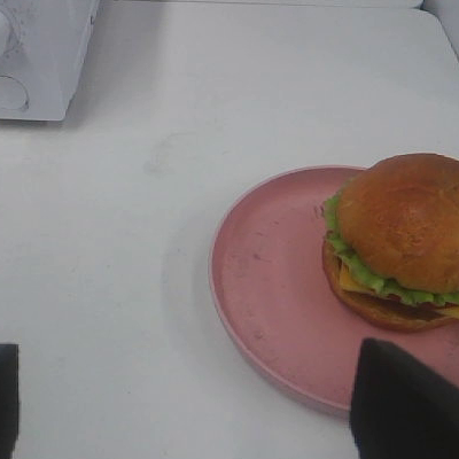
Prompt: What side-to-side motion aligns the claw with the pink plate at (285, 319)? No need to be exact.
Response: Right: 74 mm

Prompt: How far away does the pink plate sit from the point where this was shot? No need to be exact.
Response: ~403 mm

Prompt: How much do I need to move up or down, in my own frame, to center the gripper on the microwave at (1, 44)? No need to be exact.
Response: Up: 50 mm

Prompt: Robot self-check: advance 100 mm in gripper direction; still short of the burger? Answer yes or no.
Response: Yes

